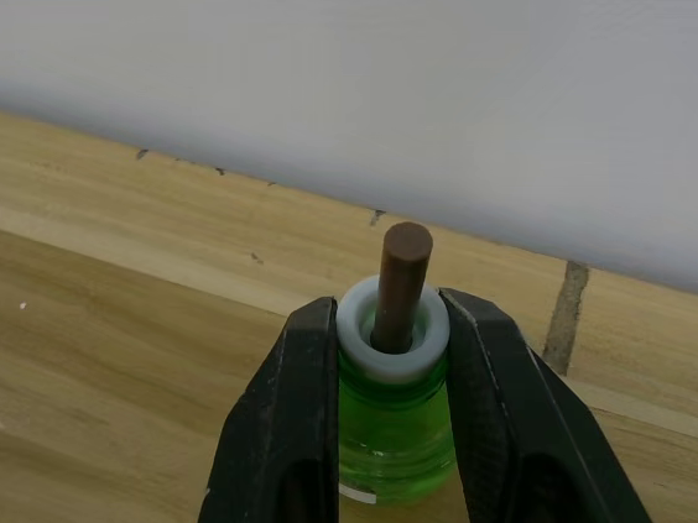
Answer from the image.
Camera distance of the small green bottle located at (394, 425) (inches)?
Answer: 3.7in
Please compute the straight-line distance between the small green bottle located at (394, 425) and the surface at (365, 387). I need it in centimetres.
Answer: 1.3cm
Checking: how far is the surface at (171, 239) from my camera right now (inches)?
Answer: 8.0in
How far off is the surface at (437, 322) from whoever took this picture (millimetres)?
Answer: 86mm
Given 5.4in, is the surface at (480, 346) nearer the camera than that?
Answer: yes
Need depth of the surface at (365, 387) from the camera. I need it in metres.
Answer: 0.087m
